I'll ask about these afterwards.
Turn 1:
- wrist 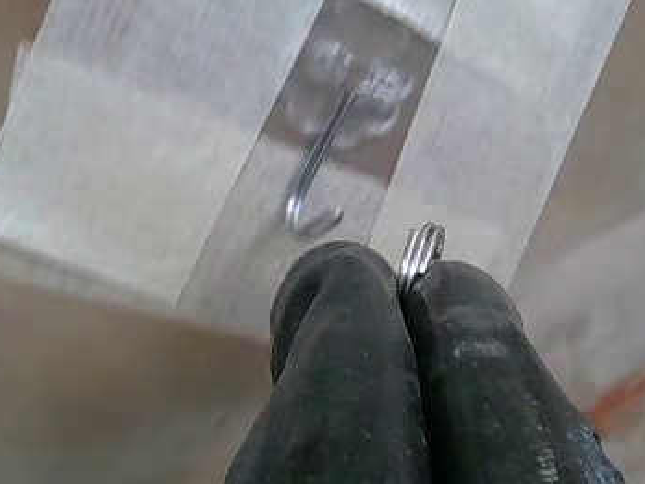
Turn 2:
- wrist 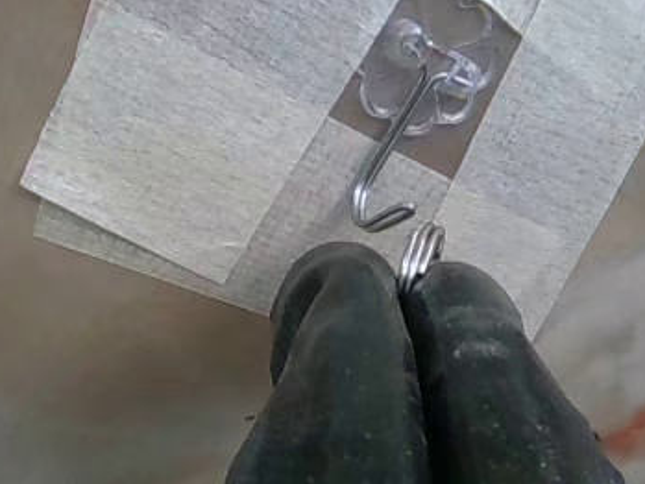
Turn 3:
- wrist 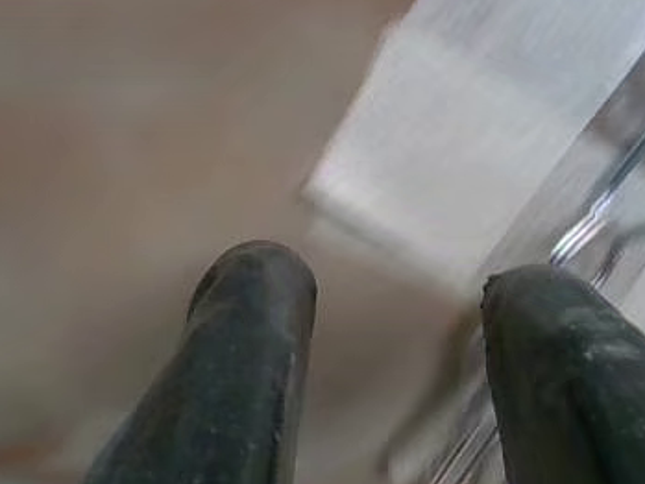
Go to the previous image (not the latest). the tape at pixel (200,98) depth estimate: 10 cm
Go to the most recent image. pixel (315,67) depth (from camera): 10 cm
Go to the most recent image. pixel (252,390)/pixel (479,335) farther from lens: pixel (479,335)
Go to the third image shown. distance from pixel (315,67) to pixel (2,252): 5 cm
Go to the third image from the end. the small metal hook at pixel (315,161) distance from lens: 12 cm
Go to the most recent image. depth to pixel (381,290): 12 cm
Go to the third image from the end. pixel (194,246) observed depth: 12 cm
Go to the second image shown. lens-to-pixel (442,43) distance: 11 cm
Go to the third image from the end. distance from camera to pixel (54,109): 10 cm
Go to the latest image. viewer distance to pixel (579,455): 6 cm
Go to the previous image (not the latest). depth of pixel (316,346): 8 cm
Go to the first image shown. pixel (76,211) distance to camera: 11 cm
